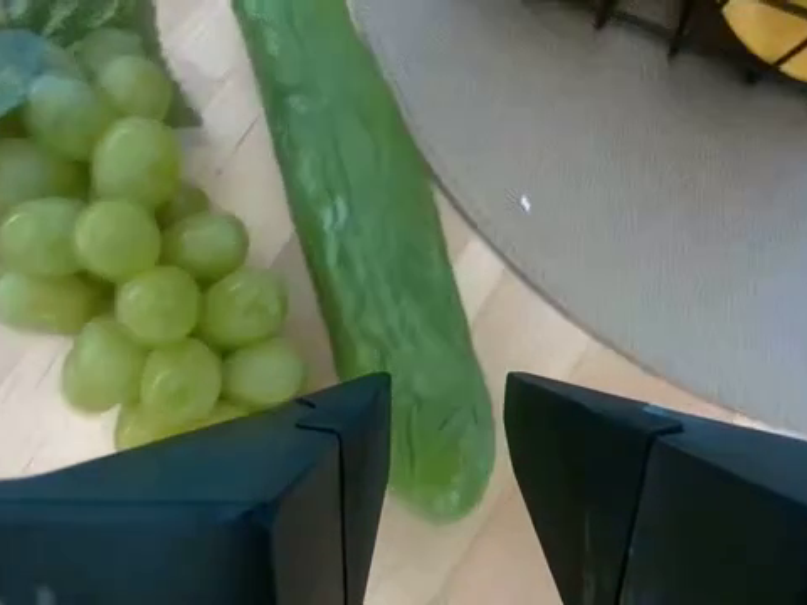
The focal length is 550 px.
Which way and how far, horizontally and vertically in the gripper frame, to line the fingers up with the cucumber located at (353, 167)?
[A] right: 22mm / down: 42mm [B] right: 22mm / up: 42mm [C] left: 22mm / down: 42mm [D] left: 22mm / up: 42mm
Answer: D
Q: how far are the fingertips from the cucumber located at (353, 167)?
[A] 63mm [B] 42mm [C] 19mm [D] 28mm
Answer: A
